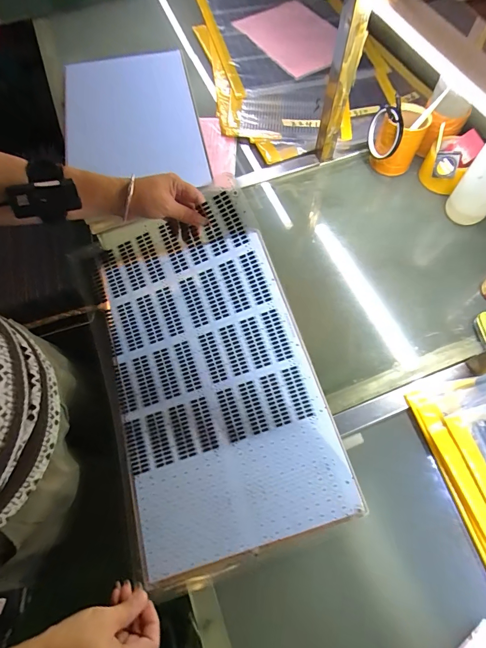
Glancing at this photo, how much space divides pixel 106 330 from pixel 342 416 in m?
0.384

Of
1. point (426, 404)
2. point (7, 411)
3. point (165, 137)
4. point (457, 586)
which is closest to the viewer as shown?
point (7, 411)

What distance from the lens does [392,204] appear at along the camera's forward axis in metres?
0.712

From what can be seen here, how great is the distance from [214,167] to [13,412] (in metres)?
0.583

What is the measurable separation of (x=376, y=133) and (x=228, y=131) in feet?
0.961

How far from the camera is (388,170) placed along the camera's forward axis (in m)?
0.695

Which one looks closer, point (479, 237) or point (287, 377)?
point (287, 377)

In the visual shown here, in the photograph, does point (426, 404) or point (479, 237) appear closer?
point (426, 404)

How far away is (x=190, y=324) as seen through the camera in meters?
0.525

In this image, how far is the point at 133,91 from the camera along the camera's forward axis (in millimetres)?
815

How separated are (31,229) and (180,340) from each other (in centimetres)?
51.7

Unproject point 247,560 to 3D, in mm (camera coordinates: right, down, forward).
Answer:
(5, 295, 435)

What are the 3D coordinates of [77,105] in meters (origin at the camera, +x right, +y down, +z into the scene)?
(-0.404, -0.532, 0.851)

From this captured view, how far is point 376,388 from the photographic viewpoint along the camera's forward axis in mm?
531

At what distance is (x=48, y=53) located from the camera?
82.4cm

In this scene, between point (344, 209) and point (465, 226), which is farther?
point (344, 209)

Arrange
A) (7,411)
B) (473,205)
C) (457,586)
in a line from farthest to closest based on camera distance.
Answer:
(473,205), (457,586), (7,411)

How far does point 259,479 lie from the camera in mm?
478

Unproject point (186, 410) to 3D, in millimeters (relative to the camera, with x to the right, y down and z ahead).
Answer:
(-83, 128, 513)

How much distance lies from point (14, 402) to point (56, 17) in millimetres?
1340

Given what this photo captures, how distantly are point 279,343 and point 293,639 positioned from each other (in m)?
0.365

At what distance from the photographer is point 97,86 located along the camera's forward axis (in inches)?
32.24

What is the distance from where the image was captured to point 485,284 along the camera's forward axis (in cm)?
58.0
